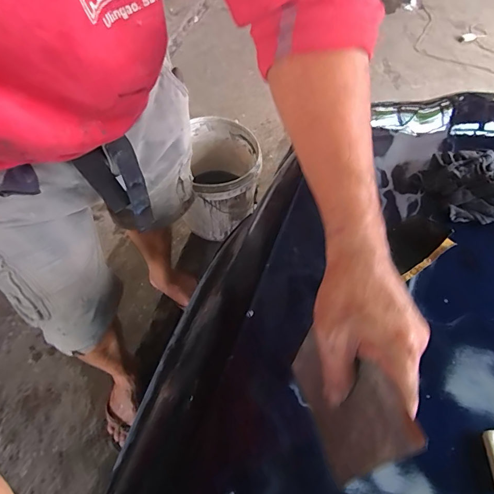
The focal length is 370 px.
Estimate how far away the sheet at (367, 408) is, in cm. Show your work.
Endpoints: (310, 329), (376, 468)
Physical size ≈ 12.6 cm
Apparent size = sqrt((376 - 310)^2 + (468 - 329)^2) = 154 px
Distance = focal length * physical size / apparent size = 370 * 12.6 / 154 = 30.3 cm
